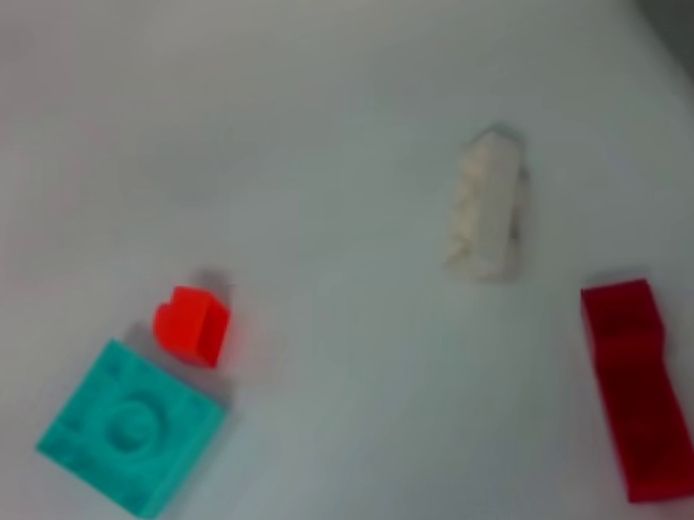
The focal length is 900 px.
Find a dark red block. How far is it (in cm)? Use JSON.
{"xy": [641, 388], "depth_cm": 20.2}
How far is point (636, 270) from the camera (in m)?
0.217
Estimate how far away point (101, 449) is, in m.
0.212
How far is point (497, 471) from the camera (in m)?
0.209
